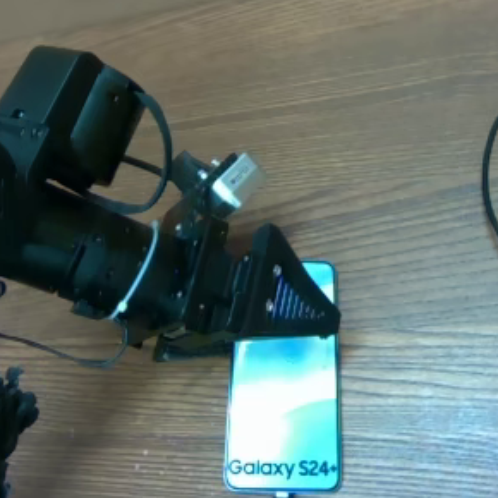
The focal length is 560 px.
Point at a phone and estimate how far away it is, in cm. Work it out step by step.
Position in the image: (284, 382)
Opposite edges: (227, 413), (339, 413)
Size in pixels = 339 - 227 = 112 px
Real size ≈ 8.0 cm
Distance from the camera = focal length · real size / size in pixels = 560 · 8.0 / 112 = 40.0 cm
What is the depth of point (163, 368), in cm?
43.3
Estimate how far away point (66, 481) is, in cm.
41.1
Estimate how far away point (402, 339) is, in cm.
39.6
